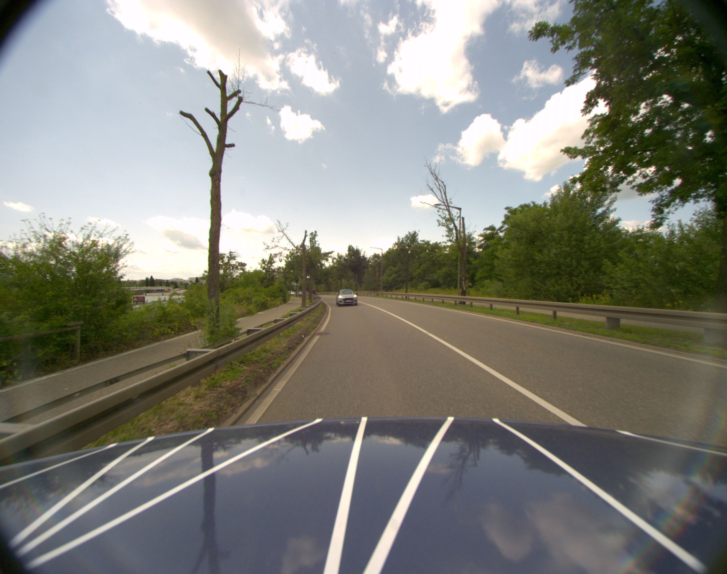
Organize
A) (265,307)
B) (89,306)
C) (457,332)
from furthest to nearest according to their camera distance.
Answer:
1. (265,307)
2. (457,332)
3. (89,306)

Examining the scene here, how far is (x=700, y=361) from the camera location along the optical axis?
516 centimetres

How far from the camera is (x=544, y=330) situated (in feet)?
32.8

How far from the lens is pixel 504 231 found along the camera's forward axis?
3098 cm

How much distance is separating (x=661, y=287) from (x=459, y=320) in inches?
329

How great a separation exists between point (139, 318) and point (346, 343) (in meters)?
6.61

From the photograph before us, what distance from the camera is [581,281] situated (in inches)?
561

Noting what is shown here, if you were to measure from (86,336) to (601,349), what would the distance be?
40.1ft

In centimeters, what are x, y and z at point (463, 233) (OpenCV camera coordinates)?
(832, -478, 2151)

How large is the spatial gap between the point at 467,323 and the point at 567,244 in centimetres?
772

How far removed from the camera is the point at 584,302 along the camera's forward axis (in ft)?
49.9

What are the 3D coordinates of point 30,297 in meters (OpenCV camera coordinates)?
(-6.37, 0.15, 4.87)

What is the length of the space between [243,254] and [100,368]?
3619mm

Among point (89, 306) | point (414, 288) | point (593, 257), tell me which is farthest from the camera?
point (414, 288)

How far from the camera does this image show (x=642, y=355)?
6117 millimetres

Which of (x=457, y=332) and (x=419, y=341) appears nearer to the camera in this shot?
(x=419, y=341)

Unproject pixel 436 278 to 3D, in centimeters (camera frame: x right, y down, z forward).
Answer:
(1440, -236, 5162)

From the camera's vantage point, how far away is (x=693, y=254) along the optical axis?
407 inches

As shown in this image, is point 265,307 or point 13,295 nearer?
point 13,295

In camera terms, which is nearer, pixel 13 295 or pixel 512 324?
pixel 13 295

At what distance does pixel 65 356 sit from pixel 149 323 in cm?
273

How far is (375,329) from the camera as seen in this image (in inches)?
460

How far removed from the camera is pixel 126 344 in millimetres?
6438
